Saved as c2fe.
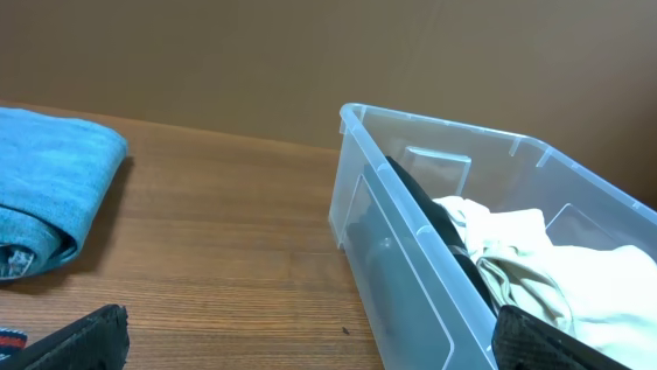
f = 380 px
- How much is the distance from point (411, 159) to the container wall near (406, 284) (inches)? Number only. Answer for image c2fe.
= 9.3
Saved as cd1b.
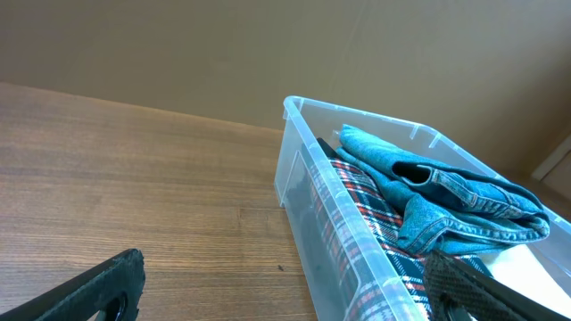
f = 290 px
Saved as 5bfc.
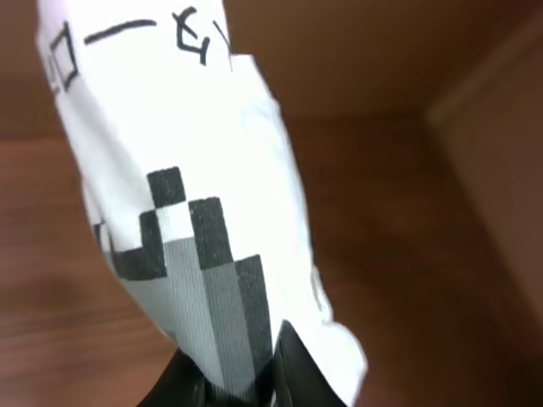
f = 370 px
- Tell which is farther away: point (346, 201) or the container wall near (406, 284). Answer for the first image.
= point (346, 201)
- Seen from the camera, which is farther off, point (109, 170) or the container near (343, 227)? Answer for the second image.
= point (109, 170)
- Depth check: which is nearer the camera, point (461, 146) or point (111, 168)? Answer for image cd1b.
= point (111, 168)
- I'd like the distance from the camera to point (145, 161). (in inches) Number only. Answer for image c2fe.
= 18.3
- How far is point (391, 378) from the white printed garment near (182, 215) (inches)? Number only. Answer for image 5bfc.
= 17.0
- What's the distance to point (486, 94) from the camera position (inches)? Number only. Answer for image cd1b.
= 27.2
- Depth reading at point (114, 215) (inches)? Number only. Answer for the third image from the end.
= 14.4
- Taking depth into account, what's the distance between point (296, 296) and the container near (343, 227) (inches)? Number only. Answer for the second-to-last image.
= 4.7
